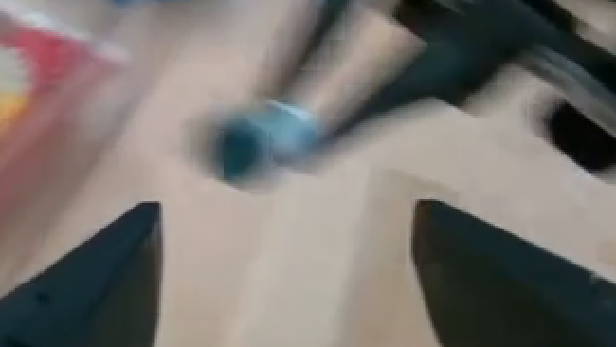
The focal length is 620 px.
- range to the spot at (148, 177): 317 millimetres
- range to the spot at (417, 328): 292 millimetres
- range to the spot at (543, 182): 373 millimetres
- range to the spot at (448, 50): 190 millimetres
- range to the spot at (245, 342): 269 millimetres
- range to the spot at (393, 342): 285 millimetres
